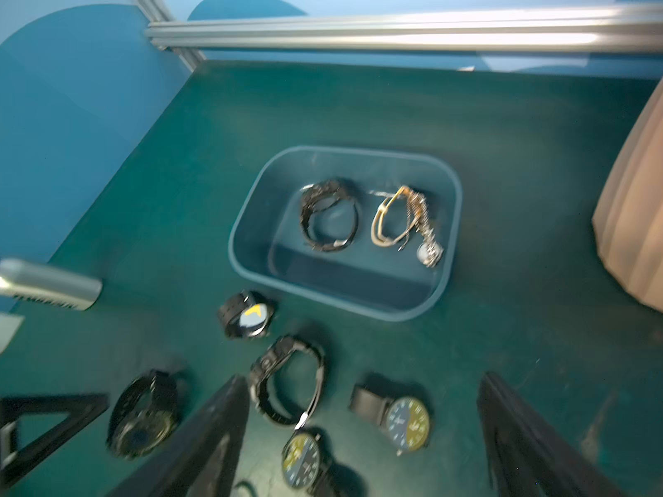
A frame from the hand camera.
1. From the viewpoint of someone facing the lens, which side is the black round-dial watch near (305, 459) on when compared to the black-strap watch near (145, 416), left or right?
left
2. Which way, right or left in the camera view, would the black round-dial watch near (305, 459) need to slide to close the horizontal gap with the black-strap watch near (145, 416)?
left
